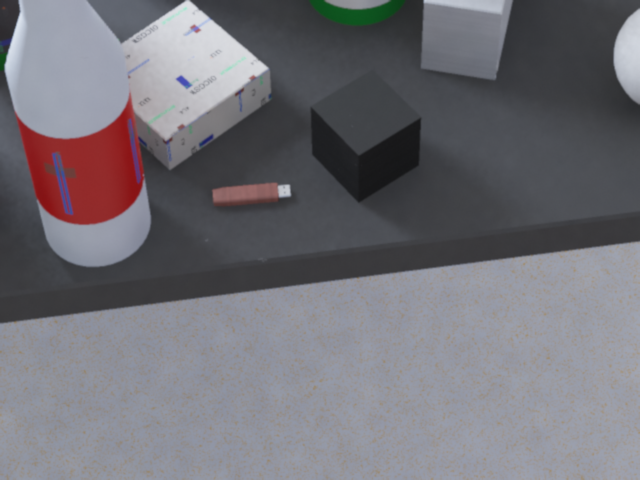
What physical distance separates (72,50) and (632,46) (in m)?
0.332

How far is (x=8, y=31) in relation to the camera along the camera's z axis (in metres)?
1.047

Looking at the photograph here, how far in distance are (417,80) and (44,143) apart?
25.9 centimetres

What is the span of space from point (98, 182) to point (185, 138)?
0.100 meters

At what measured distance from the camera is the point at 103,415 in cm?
184.8

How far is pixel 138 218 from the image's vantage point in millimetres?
978

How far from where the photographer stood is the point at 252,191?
1.010 metres

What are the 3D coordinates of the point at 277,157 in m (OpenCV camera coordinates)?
(-0.025, -0.048, 1.031)

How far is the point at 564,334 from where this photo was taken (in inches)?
74.63

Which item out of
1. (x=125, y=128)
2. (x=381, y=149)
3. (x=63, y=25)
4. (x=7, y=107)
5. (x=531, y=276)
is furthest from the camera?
(x=531, y=276)

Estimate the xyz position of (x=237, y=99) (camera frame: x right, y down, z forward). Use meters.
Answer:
(-0.048, -0.081, 1.029)

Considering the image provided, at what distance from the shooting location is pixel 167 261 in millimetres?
990

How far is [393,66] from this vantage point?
106.9 cm

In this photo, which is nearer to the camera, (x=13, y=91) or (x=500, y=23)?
(x=13, y=91)

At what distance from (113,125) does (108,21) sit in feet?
0.681

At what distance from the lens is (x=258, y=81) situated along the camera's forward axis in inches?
40.66

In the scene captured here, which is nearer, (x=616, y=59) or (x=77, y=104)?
(x=77, y=104)
